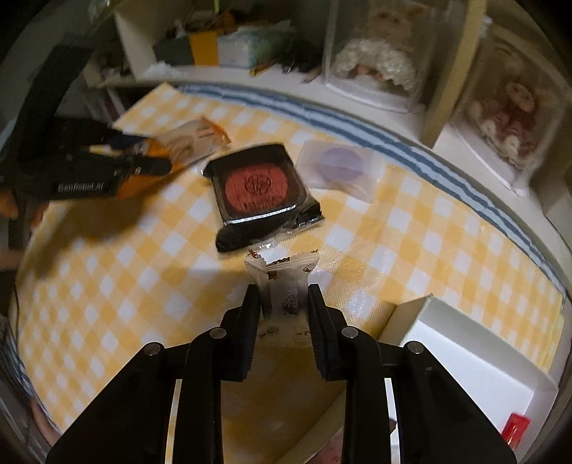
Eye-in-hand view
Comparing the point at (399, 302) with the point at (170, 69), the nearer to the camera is the point at (399, 302).
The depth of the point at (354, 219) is 0.172 m.
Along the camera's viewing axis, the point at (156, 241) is 0.176 m out.
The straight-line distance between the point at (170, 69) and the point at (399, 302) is 0.623 m.
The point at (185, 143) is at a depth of 0.187 m.
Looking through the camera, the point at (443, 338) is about 0.126 m away.
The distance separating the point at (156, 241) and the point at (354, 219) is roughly 0.172 m.
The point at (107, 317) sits 0.146 m from the camera.
